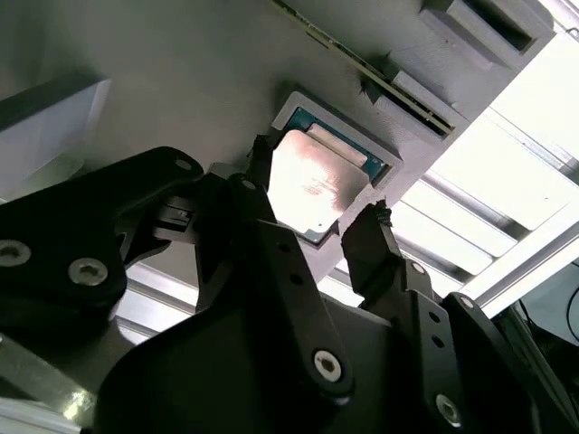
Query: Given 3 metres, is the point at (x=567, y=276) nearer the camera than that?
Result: Yep.
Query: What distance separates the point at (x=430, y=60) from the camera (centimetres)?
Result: 14.2 centimetres or so.
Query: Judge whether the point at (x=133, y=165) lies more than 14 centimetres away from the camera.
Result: Nope.
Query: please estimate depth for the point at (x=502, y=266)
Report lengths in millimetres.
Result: That's 210 millimetres.
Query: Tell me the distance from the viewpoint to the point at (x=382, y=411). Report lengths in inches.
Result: That's 2.6 inches.
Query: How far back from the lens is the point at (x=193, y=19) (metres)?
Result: About 0.138 metres from the camera.
